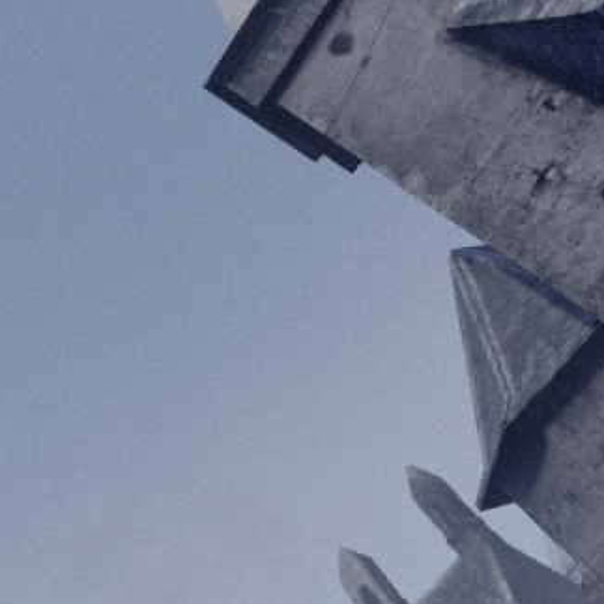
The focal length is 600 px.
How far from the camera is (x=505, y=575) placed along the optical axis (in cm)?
2561

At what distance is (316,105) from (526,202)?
15.0 ft

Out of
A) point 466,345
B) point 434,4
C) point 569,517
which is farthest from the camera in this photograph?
point 466,345

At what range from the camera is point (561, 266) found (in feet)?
27.8

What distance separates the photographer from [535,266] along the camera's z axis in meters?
8.65

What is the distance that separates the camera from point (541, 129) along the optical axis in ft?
29.3

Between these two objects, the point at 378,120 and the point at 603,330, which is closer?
the point at 378,120

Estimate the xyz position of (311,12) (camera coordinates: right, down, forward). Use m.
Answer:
(0.16, -5.93, 11.80)

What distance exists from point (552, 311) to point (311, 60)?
6.97 metres

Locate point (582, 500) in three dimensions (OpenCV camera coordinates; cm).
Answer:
(516, 362, 1245)

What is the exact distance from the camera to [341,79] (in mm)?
11285

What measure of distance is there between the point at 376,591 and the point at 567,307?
22.4 meters

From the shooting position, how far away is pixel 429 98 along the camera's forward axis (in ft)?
33.1

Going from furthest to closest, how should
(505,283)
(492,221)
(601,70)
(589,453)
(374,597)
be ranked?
(374,597) → (505,283) → (589,453) → (492,221) → (601,70)

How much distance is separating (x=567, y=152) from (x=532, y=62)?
4.86ft

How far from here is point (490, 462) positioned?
545 inches

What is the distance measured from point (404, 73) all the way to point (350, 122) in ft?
4.04

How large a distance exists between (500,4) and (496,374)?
24.5 ft

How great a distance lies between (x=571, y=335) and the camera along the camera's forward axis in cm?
1207

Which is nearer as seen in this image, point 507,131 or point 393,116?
point 507,131

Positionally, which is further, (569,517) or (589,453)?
(569,517)

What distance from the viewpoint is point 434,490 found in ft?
95.0

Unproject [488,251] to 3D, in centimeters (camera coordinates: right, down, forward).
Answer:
(455, -137, 1561)
